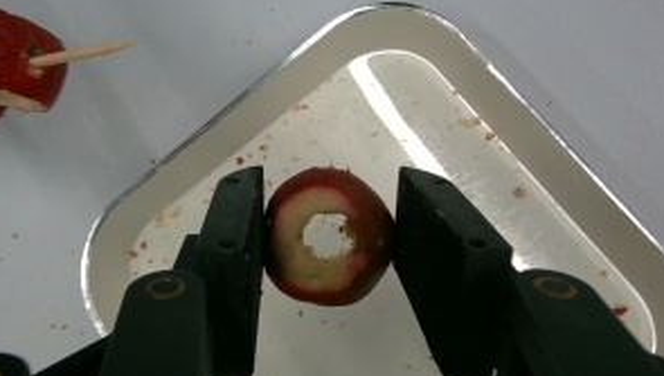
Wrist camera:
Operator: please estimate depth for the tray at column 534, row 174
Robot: roughly 16.0 cm
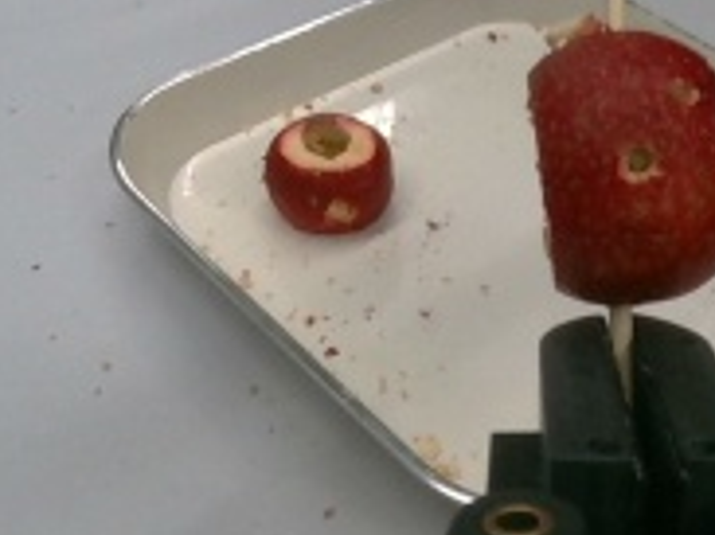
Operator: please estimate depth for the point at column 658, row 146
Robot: roughly 7.2 cm
